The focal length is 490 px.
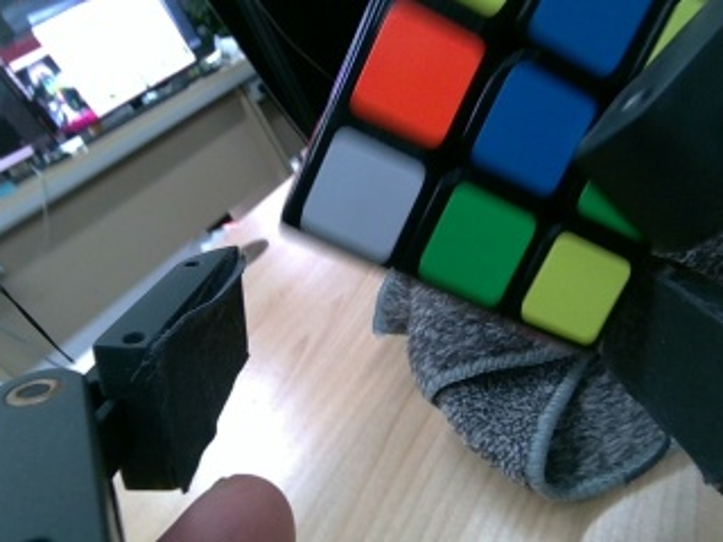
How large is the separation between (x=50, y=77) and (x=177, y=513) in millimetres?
1922

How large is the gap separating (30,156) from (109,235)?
16.20 inches

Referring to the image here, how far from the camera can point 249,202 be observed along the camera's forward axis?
2033 millimetres

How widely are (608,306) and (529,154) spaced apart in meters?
0.030

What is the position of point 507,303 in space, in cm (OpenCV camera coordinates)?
(2.9, 0.6, 9.6)

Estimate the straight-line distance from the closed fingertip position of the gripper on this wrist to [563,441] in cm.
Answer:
9.0

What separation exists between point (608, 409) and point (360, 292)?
0.176 meters

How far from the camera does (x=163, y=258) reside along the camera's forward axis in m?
1.626

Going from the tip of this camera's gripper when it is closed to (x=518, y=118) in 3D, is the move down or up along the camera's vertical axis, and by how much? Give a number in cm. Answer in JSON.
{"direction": "up", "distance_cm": 3.3}

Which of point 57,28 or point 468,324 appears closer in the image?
point 468,324

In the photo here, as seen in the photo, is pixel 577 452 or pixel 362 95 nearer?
pixel 362 95

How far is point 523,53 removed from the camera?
0.083 metres

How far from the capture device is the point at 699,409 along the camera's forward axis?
0.236 ft

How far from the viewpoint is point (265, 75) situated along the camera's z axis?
1.476 metres

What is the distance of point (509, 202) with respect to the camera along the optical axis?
0.089m

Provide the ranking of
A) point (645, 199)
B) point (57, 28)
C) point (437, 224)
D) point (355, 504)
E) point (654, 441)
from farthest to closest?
1. point (57, 28)
2. point (355, 504)
3. point (654, 441)
4. point (437, 224)
5. point (645, 199)

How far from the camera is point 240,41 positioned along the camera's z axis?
4.691 feet

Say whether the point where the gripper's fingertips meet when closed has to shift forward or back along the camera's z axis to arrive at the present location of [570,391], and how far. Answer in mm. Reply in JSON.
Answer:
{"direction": "forward", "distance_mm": 57}

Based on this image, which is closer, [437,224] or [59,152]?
[437,224]

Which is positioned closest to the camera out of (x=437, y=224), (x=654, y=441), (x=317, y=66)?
(x=437, y=224)

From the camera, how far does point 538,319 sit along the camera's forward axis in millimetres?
96

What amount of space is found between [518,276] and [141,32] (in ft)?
7.113

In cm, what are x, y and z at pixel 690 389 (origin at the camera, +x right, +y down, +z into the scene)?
(5.1, 1.8, 7.4)

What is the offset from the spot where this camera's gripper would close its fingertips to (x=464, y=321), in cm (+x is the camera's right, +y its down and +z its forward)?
(2.4, 1.2, 6.4)

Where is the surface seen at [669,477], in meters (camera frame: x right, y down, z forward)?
(0.097, 0.065, 0.151)

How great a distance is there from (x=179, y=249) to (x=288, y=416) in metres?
1.540

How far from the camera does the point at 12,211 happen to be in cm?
130.9
